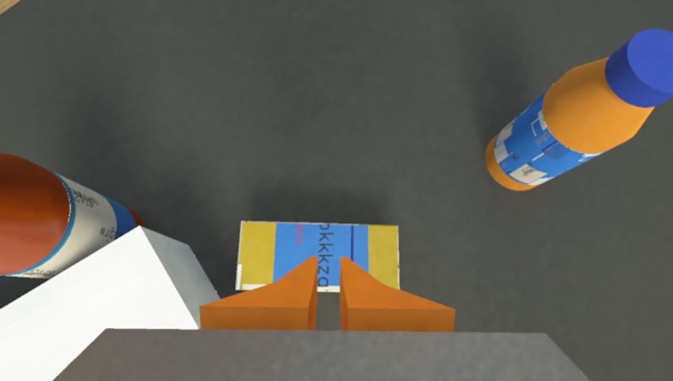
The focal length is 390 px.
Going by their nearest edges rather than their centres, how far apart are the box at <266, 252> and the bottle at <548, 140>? 8.6 cm.
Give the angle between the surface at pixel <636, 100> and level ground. 90 deg.
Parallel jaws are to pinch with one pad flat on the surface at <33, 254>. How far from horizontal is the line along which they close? 0 deg.
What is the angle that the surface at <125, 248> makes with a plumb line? 89 deg.
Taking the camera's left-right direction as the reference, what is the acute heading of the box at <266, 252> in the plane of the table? 1 deg.
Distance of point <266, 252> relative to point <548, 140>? 16.6 cm.
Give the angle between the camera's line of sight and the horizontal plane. 75 deg.
